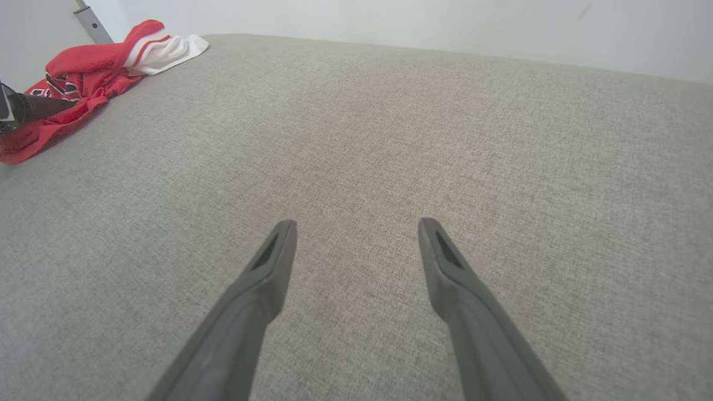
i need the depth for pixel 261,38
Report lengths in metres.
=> 0.411 metres
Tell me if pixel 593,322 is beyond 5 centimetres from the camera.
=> yes
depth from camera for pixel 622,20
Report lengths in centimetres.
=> 32.2 centimetres
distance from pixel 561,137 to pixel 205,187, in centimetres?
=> 21.7 centimetres
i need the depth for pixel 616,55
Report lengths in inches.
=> 13.5 inches
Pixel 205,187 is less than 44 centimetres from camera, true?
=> yes
